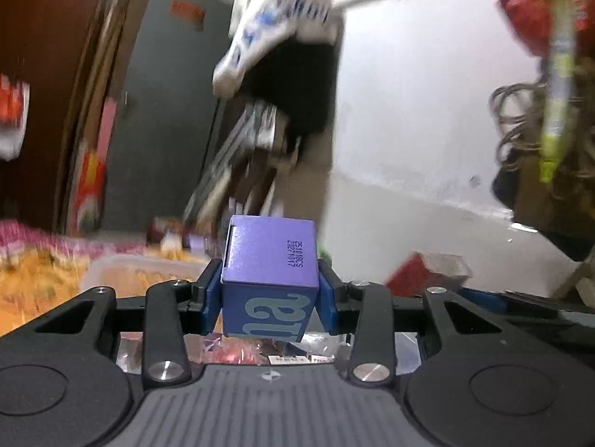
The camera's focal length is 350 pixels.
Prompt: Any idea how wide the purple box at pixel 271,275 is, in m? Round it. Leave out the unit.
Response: 0.04

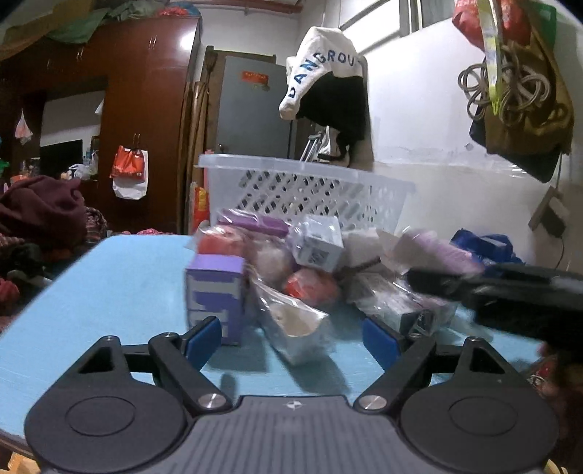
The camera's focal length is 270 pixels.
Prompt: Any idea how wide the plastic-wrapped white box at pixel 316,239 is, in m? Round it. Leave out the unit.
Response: 0.04

